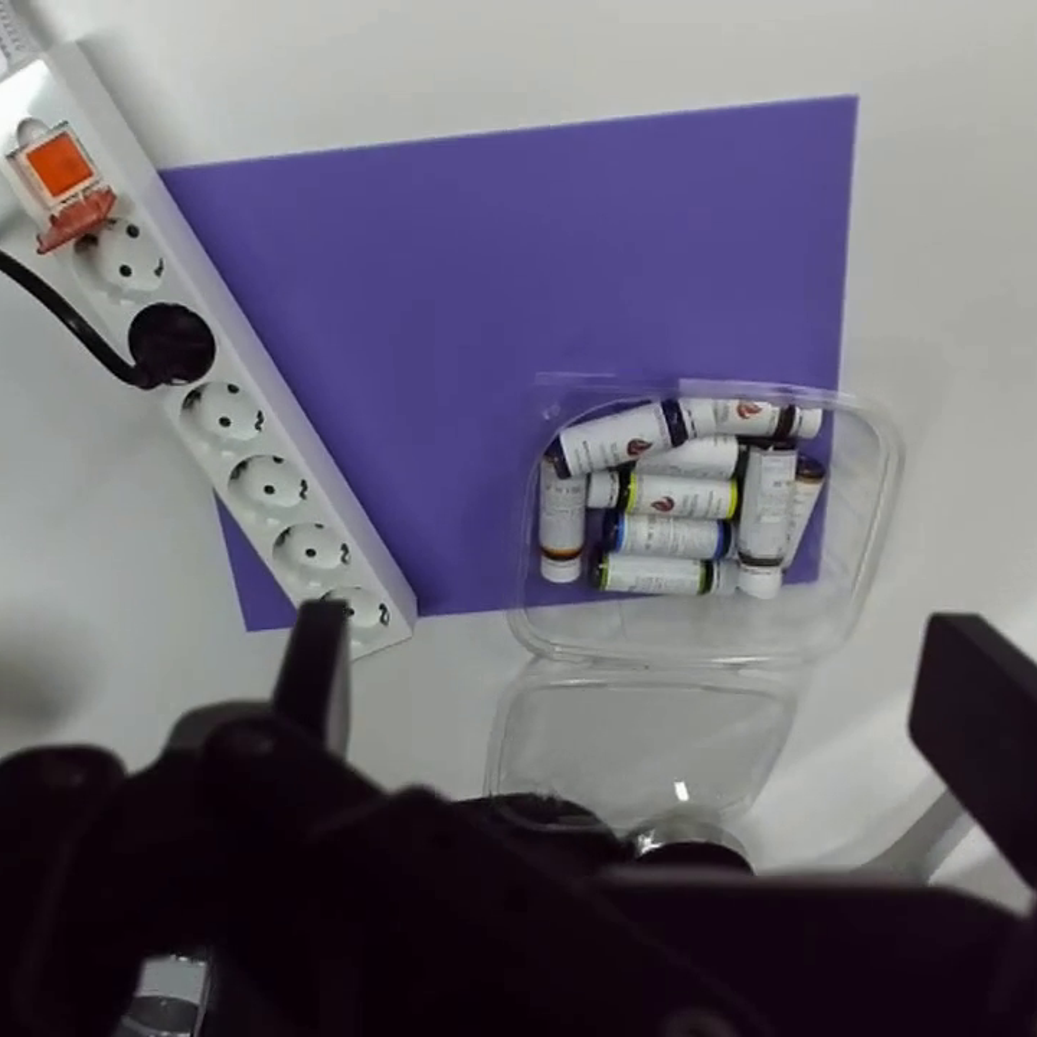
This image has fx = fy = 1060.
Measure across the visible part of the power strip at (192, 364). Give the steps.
Physical size: about 32.1 cm
Opposite edges: (13, 71), (369, 652)
Size in the image = sqrt((369 - 13)^2 + (652 - 71)^2) = 681 px
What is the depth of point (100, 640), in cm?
61.9
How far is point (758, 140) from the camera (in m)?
0.485
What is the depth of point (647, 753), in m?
0.664
